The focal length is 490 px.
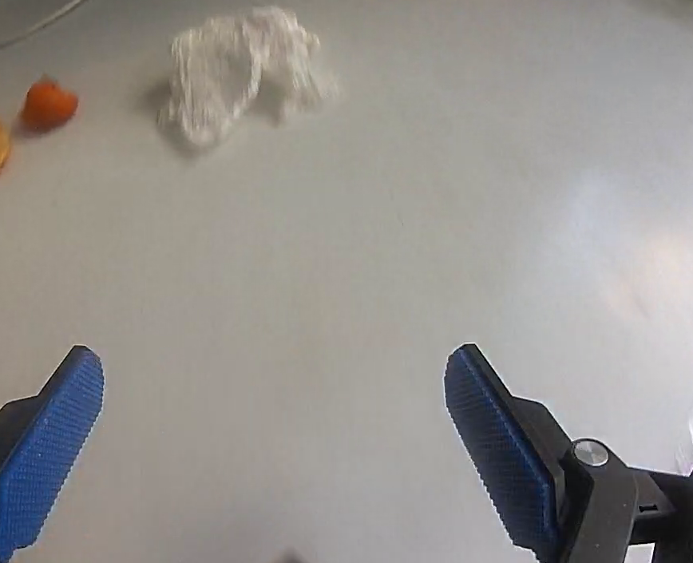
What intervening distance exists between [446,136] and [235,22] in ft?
0.430

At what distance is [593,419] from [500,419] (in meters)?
0.125

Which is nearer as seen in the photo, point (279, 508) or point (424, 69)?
point (279, 508)

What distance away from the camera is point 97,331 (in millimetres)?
203

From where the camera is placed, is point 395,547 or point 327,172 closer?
point 395,547

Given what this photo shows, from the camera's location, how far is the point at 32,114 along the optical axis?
248 millimetres

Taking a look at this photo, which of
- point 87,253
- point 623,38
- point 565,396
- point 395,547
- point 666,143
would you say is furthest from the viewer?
point 623,38

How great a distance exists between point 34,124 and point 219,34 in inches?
5.42

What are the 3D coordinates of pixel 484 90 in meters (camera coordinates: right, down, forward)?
(0.082, -0.106, 0.259)

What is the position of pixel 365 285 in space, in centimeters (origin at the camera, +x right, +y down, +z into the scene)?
(0.8, 0.2, 21.1)

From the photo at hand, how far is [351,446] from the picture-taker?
18.2 centimetres

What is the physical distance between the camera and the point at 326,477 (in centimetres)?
17.8

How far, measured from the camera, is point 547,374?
19.1 cm

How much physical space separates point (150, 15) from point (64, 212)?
180mm

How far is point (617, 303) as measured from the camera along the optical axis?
0.664 feet

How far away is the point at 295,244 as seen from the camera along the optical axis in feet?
0.723

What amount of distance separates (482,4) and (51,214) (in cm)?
31.2

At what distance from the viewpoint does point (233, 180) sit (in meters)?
0.237

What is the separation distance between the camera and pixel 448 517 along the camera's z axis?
0.555ft

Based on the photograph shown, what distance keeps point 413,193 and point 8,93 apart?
30.0 cm

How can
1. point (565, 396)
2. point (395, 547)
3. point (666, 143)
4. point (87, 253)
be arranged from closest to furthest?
point (395, 547), point (565, 396), point (87, 253), point (666, 143)

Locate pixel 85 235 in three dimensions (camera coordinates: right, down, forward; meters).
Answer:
(-0.133, -0.021, 0.225)

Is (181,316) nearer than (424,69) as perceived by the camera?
Yes
